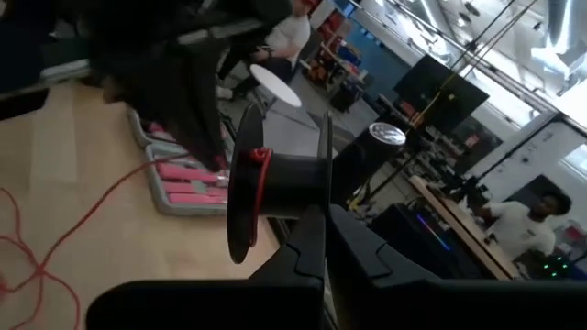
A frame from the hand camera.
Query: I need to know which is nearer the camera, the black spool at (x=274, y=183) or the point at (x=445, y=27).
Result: black spool at (x=274, y=183)
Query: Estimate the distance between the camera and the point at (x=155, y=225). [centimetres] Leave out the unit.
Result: 38.6
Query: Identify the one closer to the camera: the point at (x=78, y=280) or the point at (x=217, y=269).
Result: point at (x=78, y=280)
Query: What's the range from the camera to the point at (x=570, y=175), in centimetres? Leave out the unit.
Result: 343.6
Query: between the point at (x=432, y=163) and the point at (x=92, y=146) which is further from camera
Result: point at (x=432, y=163)
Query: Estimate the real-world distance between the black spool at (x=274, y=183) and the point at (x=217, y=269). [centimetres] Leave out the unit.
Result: 32.8
